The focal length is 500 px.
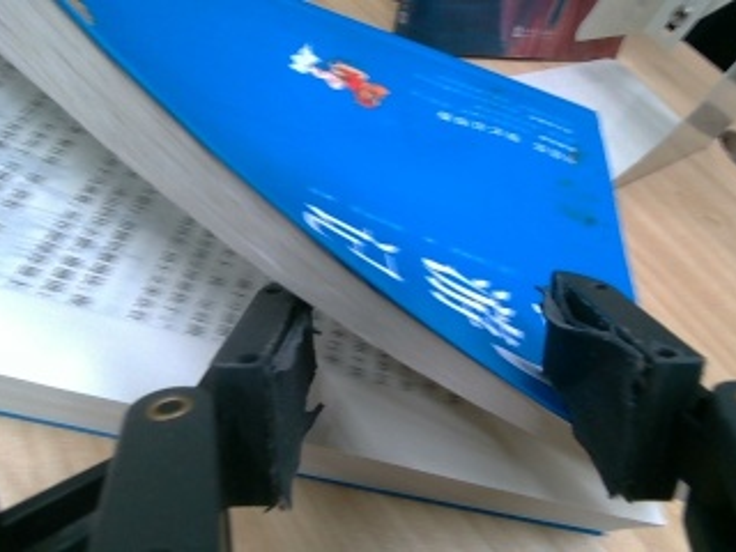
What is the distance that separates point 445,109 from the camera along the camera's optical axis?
0.181m

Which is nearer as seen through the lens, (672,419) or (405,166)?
(672,419)

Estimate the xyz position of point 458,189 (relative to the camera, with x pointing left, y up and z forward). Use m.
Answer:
(-0.029, 0.027, 0.156)

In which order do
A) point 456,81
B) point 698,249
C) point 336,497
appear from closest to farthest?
point 336,497, point 456,81, point 698,249

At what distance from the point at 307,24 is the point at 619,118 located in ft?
0.624

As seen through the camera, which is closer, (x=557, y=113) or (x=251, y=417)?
(x=251, y=417)

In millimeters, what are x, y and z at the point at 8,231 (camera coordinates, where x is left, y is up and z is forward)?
(76, 10, 109)

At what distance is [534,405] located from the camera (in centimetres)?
9.0

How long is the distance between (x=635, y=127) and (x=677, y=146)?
43mm

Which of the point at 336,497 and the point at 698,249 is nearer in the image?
the point at 336,497

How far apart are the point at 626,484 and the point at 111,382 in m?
0.088

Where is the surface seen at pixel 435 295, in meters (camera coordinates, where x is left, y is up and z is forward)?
(-0.014, -0.004, 0.105)

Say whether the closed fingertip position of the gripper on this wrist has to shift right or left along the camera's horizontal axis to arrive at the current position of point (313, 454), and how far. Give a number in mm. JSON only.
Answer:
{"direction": "left", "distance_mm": 24}

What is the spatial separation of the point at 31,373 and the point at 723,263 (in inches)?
10.79

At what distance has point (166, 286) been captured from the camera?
0.115 m

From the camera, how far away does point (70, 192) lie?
0.415 ft

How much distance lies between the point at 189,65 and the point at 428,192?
90 millimetres

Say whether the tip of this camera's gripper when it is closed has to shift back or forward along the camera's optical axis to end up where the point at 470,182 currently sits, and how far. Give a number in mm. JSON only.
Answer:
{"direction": "forward", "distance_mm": 49}

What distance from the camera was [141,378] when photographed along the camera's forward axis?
0.094 m

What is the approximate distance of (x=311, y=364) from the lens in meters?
0.090

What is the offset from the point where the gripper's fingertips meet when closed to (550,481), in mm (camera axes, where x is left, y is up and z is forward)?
(-29, -41, 0)

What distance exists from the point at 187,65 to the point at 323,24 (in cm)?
5.7

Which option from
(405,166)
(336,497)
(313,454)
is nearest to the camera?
(313,454)

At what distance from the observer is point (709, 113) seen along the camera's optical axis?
225mm

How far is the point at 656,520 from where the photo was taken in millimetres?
118

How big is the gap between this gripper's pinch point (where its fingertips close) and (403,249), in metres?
0.015

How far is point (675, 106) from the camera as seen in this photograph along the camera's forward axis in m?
0.314
